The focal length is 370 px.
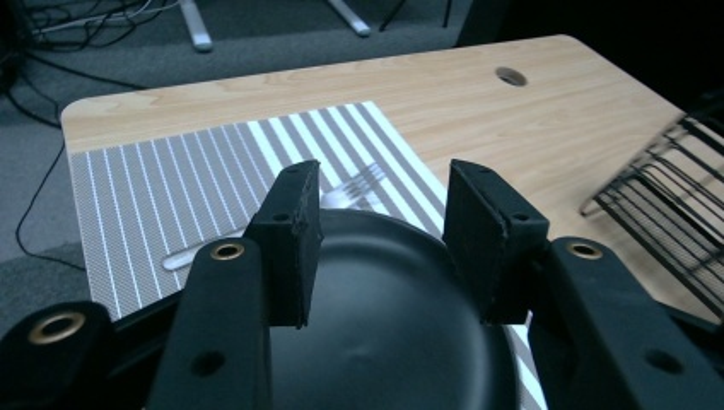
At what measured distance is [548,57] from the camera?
61.4 centimetres

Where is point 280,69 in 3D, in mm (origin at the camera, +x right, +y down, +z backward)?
(-348, -584, -1588)

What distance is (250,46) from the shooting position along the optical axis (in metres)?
1.648

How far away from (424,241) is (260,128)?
0.202m

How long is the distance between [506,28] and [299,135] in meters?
1.556

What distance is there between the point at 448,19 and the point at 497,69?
1.811 metres

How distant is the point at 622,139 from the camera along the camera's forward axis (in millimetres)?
498

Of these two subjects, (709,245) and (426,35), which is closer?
(709,245)

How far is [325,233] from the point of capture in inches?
11.47

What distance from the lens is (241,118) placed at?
14.95 inches

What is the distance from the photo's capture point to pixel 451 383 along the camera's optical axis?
0.250m

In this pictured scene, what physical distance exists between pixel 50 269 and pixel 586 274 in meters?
1.145

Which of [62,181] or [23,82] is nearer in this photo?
[62,181]

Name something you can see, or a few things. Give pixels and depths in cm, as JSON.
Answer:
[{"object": "fork", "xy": [354, 187], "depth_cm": 33.3}]

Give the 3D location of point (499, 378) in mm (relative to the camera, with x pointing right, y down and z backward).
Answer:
(91, 115, -244)

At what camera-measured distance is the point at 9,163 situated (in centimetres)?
105.0

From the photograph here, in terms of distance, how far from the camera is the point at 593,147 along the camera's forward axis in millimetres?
471

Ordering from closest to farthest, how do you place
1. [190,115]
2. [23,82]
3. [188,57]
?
[190,115]
[23,82]
[188,57]
